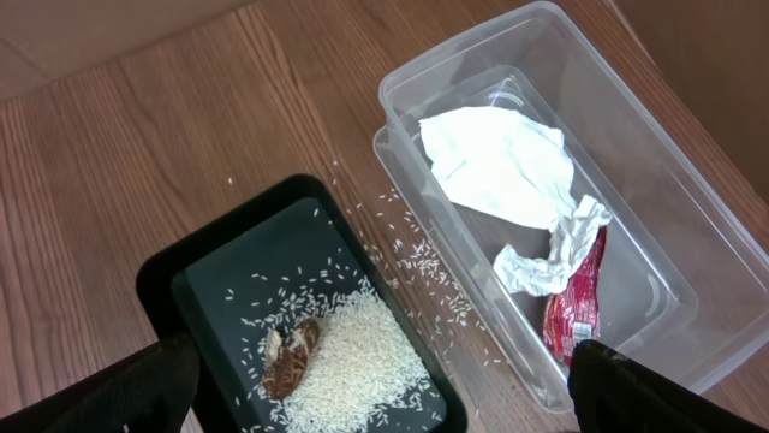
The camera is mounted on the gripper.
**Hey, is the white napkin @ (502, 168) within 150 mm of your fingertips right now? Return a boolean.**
False

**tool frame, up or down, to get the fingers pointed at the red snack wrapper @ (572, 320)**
Down

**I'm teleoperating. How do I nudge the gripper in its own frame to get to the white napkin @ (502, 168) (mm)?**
117 mm to the right, then 56 mm down, then 302 mm forward

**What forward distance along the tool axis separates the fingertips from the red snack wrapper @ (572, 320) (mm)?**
Approx. 199 mm

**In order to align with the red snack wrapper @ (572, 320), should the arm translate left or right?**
Right

